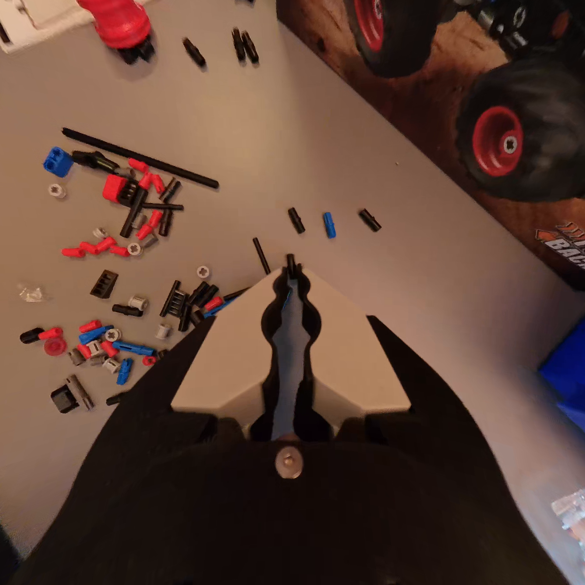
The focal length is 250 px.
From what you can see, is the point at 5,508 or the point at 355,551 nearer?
the point at 355,551

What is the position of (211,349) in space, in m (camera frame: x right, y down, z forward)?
(-0.026, 0.018, 0.079)

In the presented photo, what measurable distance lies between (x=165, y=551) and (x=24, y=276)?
0.611 feet

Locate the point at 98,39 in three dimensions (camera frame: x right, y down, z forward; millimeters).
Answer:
(-118, -154, 149)

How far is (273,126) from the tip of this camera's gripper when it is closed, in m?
0.090

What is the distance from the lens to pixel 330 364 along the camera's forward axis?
75mm

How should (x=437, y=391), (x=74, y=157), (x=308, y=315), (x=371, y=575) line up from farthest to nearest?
(x=74, y=157) → (x=308, y=315) → (x=437, y=391) → (x=371, y=575)

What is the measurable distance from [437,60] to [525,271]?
0.446ft

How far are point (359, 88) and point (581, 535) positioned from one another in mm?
318

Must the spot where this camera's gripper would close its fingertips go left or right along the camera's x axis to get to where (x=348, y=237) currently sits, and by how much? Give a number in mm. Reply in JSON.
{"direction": "right", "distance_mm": 35}

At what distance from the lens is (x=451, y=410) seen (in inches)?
2.50

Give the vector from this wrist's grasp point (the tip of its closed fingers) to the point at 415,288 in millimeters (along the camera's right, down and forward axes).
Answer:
(79, 12, 6)

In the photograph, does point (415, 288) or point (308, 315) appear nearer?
point (308, 315)

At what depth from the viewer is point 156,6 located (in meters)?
0.150

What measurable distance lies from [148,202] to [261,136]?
8.1 cm

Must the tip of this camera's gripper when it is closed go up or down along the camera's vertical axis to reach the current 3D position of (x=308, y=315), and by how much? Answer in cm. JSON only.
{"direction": "down", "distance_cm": 2.5}

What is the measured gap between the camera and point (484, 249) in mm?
160

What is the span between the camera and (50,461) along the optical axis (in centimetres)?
14.9

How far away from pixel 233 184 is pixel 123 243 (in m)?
0.077

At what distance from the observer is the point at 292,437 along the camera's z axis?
6.11 inches

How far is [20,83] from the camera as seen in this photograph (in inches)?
5.80

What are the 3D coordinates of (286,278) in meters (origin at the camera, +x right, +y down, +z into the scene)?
(-0.003, -0.007, 0.124)

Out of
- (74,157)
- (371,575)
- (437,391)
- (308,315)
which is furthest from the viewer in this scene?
(74,157)

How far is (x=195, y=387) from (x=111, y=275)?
121 mm

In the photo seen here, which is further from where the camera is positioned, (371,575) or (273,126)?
(273,126)

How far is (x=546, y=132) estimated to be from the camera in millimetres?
105

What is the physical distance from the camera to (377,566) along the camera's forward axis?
3.8 cm
